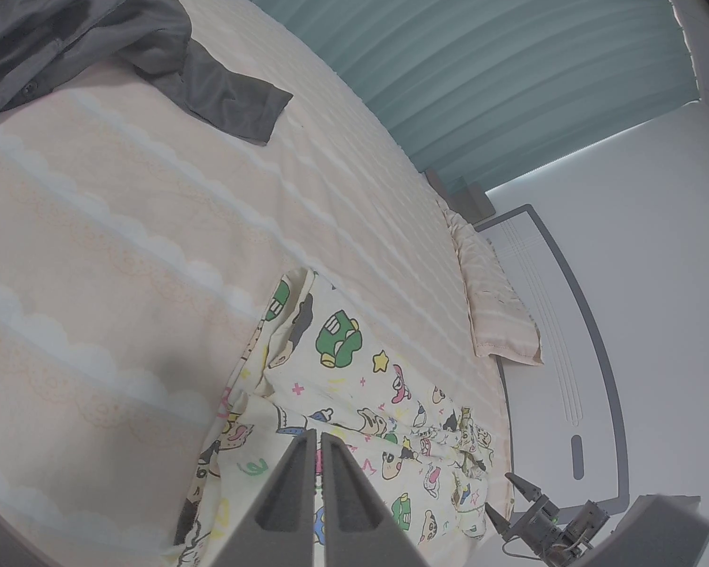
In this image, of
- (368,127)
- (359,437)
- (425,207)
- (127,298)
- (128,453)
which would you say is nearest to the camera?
(128,453)

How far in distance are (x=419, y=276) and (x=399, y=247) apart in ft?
0.237

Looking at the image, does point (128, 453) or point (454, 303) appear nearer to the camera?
point (128, 453)

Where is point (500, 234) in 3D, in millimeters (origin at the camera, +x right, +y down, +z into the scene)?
(829, -290, 1300)

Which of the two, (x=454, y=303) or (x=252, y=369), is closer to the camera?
(x=252, y=369)

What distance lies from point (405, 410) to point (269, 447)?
18.4cm

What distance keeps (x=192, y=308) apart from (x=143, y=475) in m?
0.097

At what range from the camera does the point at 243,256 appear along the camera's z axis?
0.563ft

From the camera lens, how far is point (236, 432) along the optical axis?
115 mm

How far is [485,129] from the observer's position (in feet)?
4.215

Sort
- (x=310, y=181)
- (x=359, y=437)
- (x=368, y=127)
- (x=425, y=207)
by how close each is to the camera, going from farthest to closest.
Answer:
(x=425, y=207), (x=368, y=127), (x=310, y=181), (x=359, y=437)

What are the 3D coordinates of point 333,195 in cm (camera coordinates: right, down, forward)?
(-2.6, -12.1, 32.7)

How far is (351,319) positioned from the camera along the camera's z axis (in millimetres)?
203

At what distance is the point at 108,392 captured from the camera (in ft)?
0.239

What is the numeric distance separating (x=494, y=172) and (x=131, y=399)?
1.967 meters

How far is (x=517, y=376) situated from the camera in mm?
870

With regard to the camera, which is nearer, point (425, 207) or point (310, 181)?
point (310, 181)

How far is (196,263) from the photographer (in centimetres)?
13.9

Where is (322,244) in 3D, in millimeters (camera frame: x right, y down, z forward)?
(-33, -42, 259)

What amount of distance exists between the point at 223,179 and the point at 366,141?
0.541 m

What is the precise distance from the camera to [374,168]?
55.1 centimetres

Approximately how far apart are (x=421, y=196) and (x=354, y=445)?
34.32 inches

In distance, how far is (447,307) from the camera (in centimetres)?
57.9
